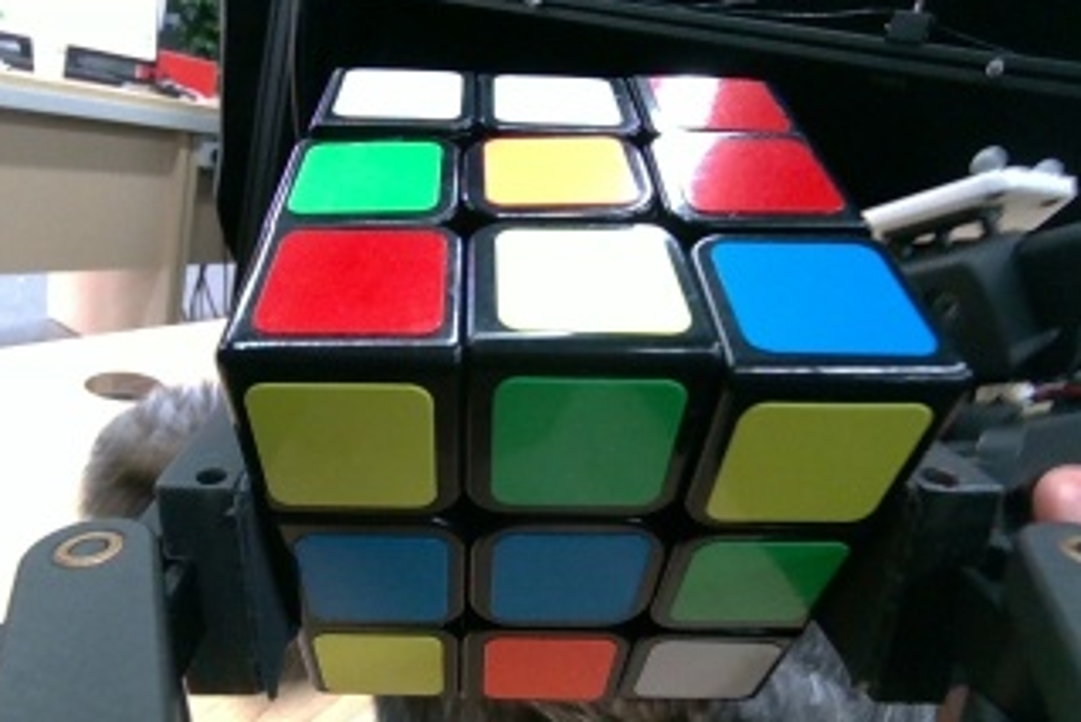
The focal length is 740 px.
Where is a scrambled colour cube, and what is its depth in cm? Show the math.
Location: (557, 398)
Opposite edges: (224, 378), (956, 397)
Span in the image = √((956 − 224)² + (397 − 378)²) = 732 px
Real span ≈ 6.3 cm
Depth = focal length × real span ÷ span in the image = 740 × 6.3 ÷ 732 = 6.4 cm
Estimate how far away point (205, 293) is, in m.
2.056
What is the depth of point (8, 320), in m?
2.095
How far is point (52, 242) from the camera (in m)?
1.597
